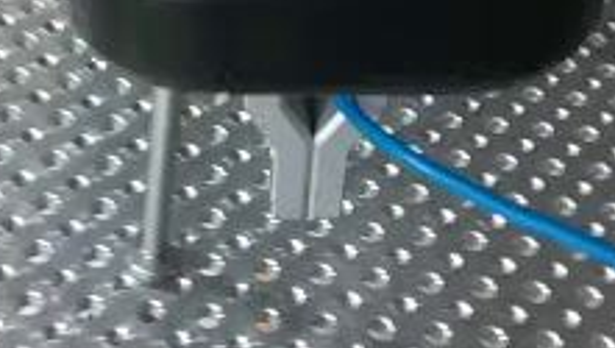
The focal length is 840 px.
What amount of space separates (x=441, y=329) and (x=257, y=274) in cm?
6.8

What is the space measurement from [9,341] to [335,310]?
0.110m

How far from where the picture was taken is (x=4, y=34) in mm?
343

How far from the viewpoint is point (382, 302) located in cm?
30.5

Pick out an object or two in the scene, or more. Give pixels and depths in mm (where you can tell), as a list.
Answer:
- blue cable (555,235)
- thin post (157,176): 254 mm

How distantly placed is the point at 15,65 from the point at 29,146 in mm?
42

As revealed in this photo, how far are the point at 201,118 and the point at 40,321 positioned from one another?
0.105 meters

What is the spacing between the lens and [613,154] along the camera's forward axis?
37.2cm

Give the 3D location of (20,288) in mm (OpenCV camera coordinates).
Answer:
(-97, 39, 280)

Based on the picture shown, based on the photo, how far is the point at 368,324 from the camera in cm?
29.9

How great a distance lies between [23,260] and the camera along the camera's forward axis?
286 millimetres

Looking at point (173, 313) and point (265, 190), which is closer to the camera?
point (173, 313)

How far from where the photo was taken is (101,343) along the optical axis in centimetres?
27.5

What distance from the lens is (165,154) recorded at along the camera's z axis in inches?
9.73

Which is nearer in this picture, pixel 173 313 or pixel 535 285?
pixel 173 313

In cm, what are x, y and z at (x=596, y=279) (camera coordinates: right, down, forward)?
(10.8, 4.0, 32.9)

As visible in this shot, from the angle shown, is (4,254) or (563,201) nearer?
(4,254)

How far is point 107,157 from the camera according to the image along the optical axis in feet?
1.044
